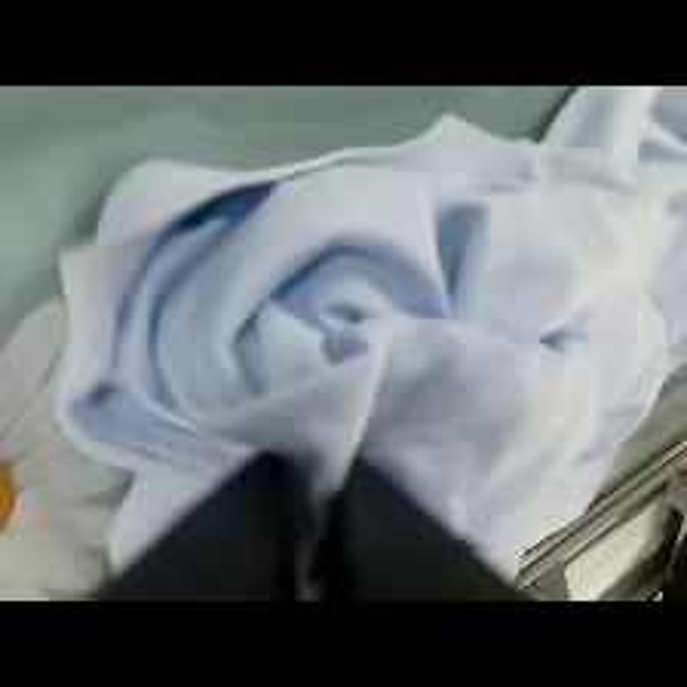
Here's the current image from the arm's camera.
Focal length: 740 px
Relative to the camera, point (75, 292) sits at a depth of 7.8 in.
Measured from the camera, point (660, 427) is 19.0 in away.
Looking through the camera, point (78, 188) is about 7.6 in away.
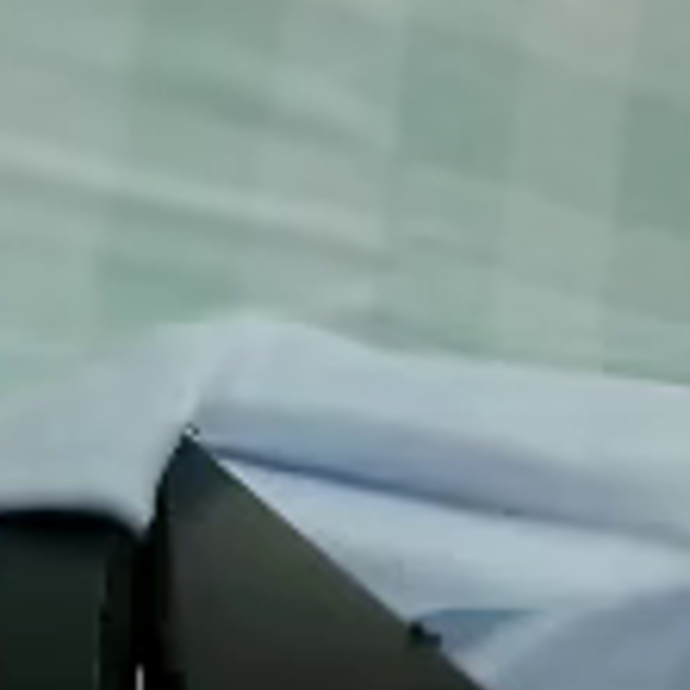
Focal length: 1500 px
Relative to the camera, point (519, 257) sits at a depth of 16.2 in.
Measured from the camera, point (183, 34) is 14.0 in away.
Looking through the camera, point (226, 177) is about 14.3 in away.
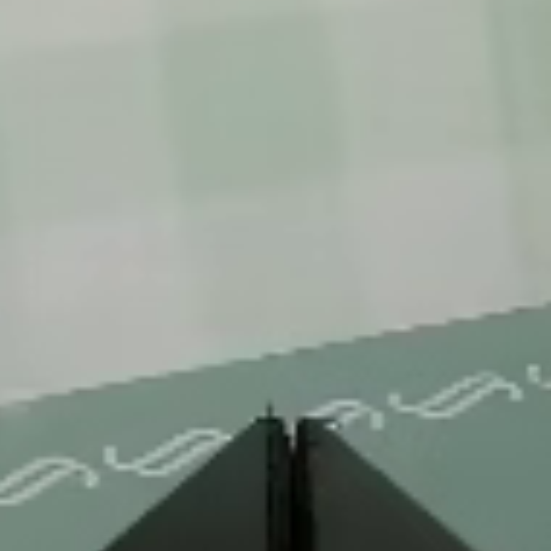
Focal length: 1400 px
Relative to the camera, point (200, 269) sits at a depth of 12.9 in.
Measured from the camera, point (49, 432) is 12.8 in away.
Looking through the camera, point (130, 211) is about 12.7 in away.
